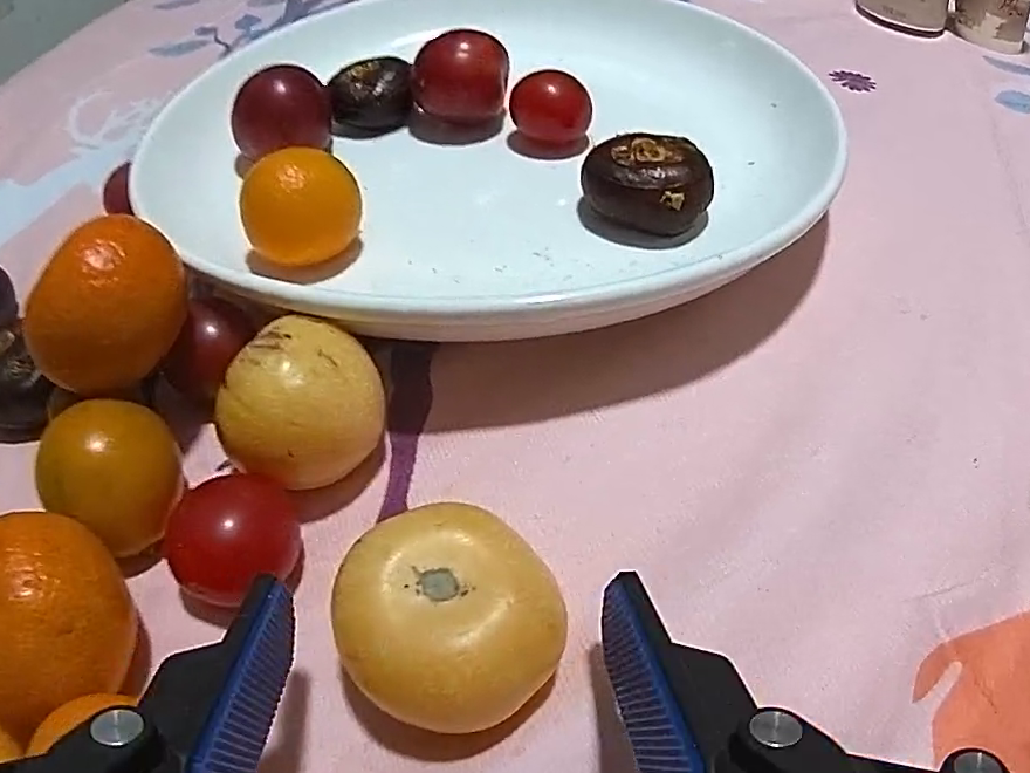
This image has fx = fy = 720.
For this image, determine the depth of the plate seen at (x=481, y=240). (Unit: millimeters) 222 millimeters
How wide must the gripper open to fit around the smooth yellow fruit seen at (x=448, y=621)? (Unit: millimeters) 41 millimeters
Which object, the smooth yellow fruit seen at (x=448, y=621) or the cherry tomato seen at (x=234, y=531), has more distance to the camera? The cherry tomato
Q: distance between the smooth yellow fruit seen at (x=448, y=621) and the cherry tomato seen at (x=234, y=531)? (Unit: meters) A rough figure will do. 0.05 meters
